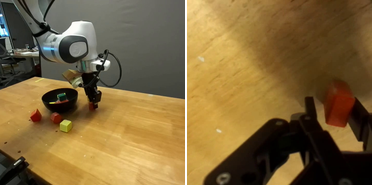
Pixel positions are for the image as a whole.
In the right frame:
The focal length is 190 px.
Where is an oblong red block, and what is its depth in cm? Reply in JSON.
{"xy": [339, 111], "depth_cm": 15.1}
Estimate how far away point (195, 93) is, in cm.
17.1
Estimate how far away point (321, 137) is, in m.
0.098
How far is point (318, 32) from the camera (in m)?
0.153
